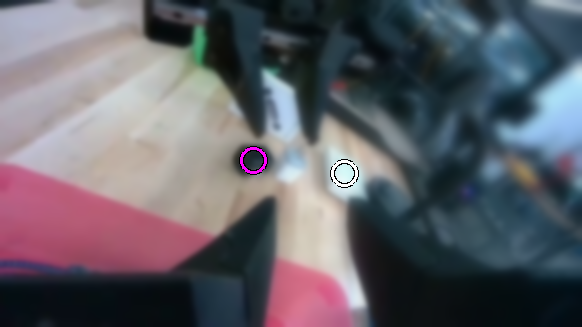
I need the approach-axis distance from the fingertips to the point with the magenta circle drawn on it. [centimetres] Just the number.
24.4

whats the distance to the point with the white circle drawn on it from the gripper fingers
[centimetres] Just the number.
41.0

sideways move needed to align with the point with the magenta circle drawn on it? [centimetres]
5.6 to the left

